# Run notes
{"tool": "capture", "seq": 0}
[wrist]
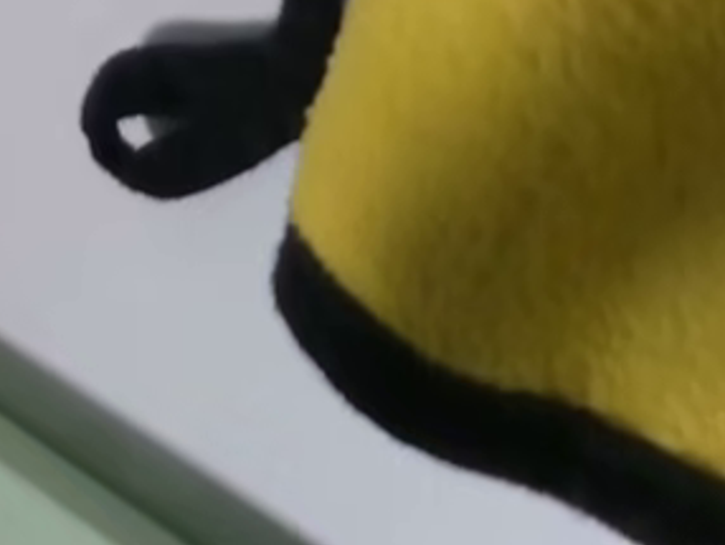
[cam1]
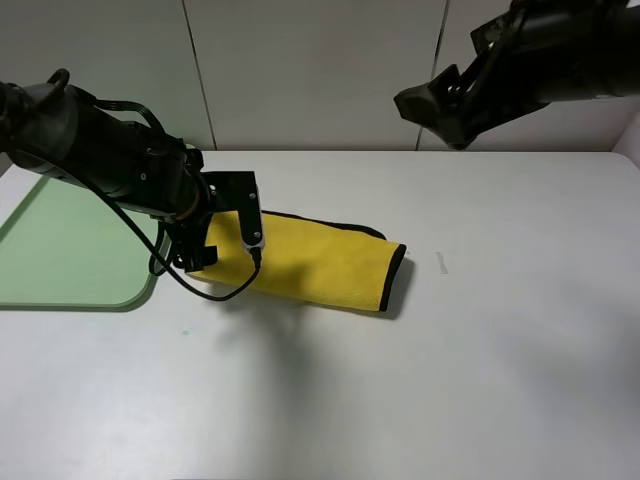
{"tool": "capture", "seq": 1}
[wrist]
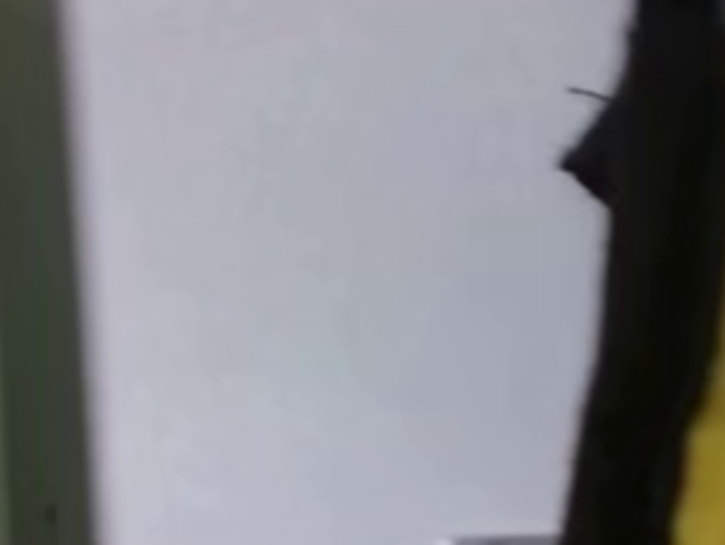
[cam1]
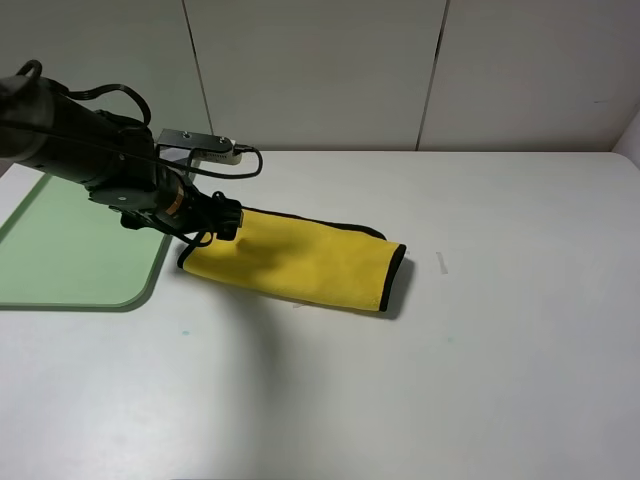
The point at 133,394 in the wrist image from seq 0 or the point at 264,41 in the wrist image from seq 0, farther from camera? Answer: the point at 133,394 in the wrist image from seq 0
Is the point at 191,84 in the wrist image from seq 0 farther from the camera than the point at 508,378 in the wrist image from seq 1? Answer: yes
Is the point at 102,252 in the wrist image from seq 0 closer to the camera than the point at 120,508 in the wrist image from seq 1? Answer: no
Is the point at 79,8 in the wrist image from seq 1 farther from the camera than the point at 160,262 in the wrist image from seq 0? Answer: no
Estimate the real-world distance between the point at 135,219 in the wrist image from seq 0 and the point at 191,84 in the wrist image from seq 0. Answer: 3.6 centimetres
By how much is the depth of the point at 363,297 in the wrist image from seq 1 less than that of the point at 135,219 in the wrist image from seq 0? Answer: 6.4 centimetres
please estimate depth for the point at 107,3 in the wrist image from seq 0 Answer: 23.4 centimetres
